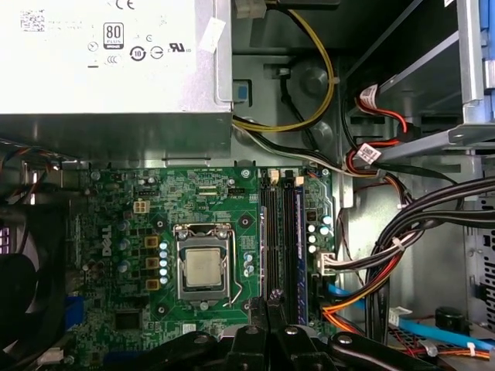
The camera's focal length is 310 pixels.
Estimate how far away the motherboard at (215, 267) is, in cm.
26.7
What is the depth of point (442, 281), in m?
0.300
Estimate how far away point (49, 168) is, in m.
0.222
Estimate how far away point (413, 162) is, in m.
0.237
